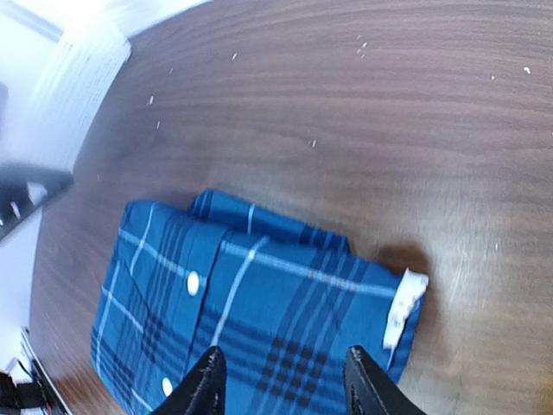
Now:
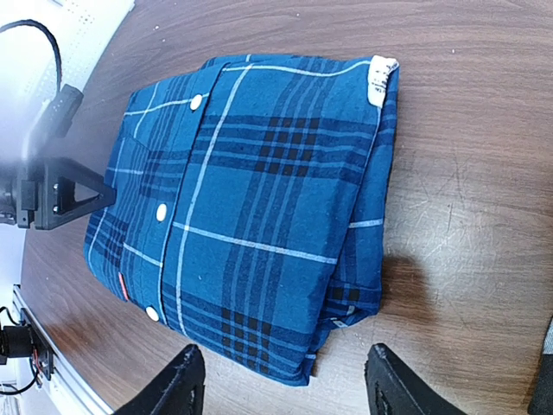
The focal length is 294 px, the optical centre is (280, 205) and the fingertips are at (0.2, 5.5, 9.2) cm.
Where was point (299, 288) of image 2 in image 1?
out of view
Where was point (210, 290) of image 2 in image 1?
out of view
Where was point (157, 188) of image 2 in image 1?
[161, 361]
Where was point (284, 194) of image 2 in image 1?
out of view
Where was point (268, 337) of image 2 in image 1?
out of view
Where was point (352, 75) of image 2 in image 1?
[371, 302]
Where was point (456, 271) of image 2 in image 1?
out of view
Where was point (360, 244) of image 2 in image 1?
out of view
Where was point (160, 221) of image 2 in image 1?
[167, 396]
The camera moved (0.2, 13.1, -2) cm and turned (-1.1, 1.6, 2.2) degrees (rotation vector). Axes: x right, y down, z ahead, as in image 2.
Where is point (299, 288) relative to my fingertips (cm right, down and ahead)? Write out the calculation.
Match in image 1: out of view, so can't triangulate
Depth by eye ≈ 15.3 cm
Right of the camera = (x - centre x) * depth / focal length = (299 - 280) * 15.3 / 294 = 1.0 cm
Down from the camera = (y - centre y) * depth / focal length = (288 - 205) * 15.3 / 294 = 4.3 cm
From the fingertips = (right, down, depth) - fingertips = (1.0, 4.3, 15.3) - (0.2, 5.5, 9.2) = (0.8, -1.2, 6.1) cm
Would the fingertips close on that exact spot? no
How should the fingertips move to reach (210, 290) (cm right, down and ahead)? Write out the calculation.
Match in image 1: out of view, so can't triangulate
Depth by eye ≈ 17.1 cm
Right of the camera ≈ -4.3 cm
Down from the camera ≈ 5.1 cm
From the fingertips = (right, down, depth) - fingertips = (-4.3, 5.1, 17.1) - (0.2, 5.5, 9.2) = (-4.5, -0.4, 7.9) cm
Would the fingertips close on that exact spot? no
